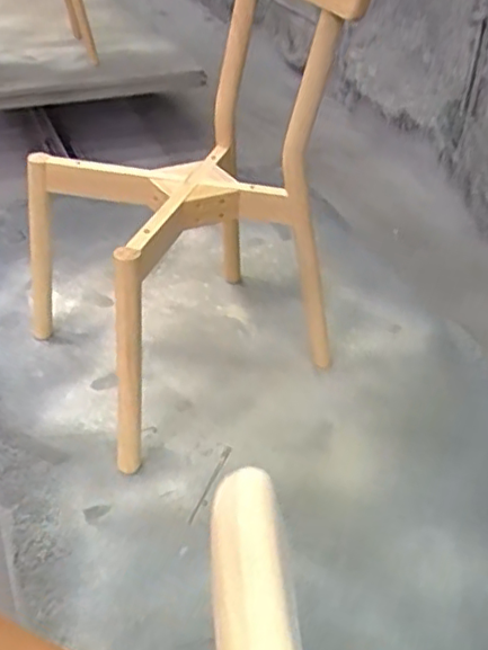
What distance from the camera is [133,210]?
1434mm

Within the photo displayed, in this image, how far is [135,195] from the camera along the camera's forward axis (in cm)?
120.5

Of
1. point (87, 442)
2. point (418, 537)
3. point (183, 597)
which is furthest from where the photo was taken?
point (87, 442)

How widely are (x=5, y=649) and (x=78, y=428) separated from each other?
913 millimetres

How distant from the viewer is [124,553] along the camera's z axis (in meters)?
1.073

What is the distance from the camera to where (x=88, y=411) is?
1297 millimetres

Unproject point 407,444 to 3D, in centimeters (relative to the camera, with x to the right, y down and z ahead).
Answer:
(31.3, 22.8, 130.5)

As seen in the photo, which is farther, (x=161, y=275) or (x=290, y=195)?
(x=161, y=275)

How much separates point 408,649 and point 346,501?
255 millimetres

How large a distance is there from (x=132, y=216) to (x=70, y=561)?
700 millimetres

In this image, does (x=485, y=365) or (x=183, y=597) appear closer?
(x=183, y=597)

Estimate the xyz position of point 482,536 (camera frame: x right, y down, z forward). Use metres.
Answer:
(0.403, 0.357, 1.148)

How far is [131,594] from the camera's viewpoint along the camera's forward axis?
3.355ft

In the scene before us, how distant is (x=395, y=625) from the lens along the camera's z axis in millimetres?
974

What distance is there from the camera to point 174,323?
1525 mm

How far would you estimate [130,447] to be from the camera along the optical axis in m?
1.203

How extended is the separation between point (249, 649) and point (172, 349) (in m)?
1.234

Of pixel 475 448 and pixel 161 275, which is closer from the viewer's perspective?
pixel 475 448

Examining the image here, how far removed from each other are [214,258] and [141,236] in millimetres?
599

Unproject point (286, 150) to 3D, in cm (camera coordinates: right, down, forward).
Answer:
(7.8, -31.6, 123.5)

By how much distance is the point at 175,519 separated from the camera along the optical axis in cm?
111.7

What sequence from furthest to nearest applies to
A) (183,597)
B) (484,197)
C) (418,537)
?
1. (484,197)
2. (418,537)
3. (183,597)

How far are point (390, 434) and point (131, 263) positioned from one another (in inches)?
24.33
